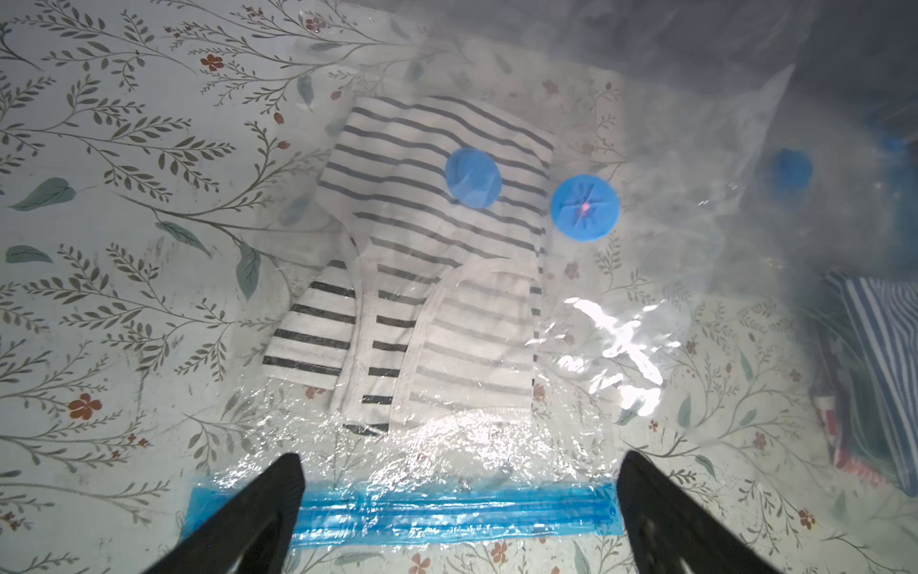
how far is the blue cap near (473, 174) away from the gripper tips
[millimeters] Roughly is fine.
Approximately 248 mm.
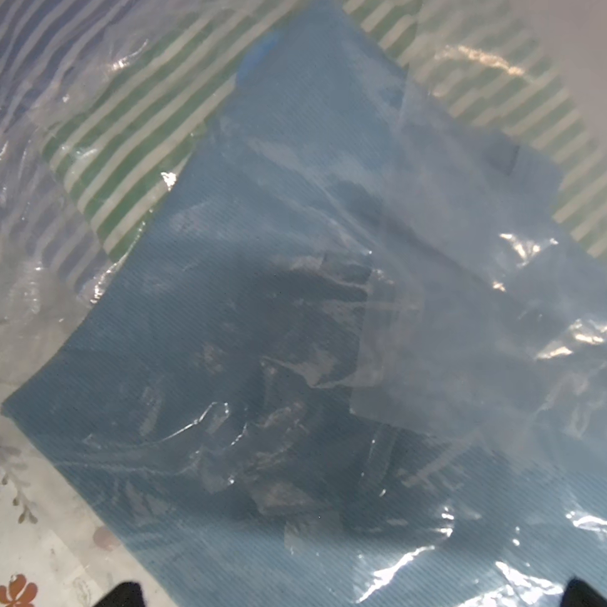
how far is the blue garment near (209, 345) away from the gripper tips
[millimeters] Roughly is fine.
Approximately 124 mm.
